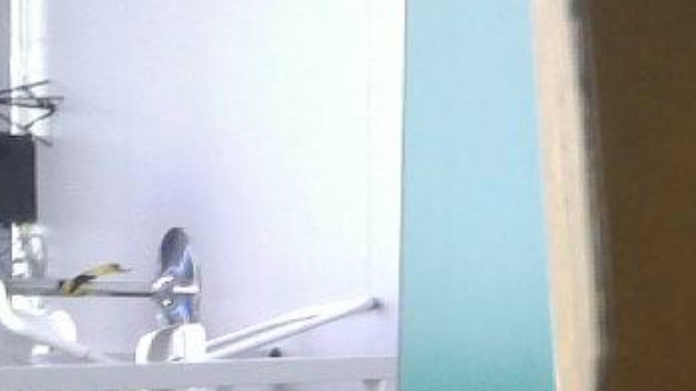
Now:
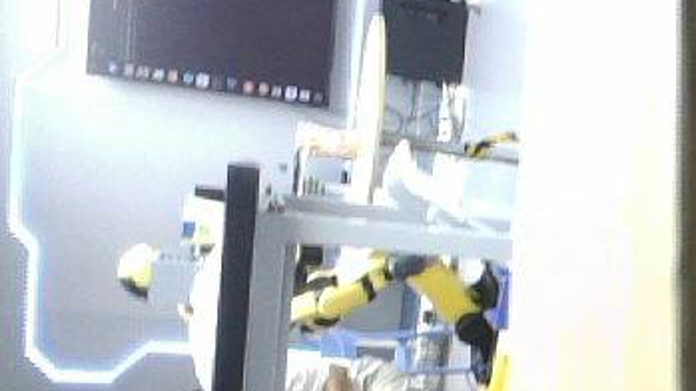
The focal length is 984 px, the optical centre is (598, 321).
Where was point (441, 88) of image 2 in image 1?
[10, 229]
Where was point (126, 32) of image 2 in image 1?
out of view
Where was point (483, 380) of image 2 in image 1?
out of view
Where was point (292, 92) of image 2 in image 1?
out of view
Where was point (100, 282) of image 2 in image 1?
out of view
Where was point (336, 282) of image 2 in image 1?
out of view
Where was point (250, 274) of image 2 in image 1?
out of view
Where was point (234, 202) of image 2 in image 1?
out of view
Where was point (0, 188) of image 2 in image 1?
out of view
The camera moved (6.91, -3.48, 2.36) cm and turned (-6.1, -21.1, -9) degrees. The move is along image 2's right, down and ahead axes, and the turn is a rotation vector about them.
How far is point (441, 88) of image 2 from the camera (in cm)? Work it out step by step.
Same point in image 1: (10, 229)
Lens distortion: too large to triangulate
Estimated depth ≈ 503.8 cm
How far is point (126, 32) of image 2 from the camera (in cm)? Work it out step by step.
Same point in image 1: out of view, so can't triangulate
Estimated depth ≈ 480.4 cm
